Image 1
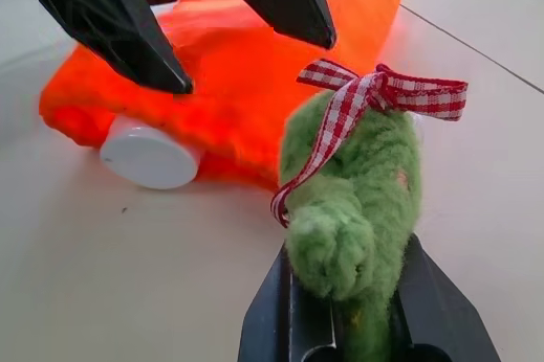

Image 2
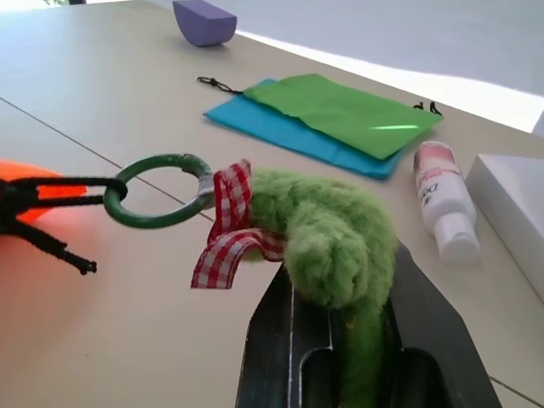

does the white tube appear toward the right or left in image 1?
Left
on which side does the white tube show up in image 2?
Right
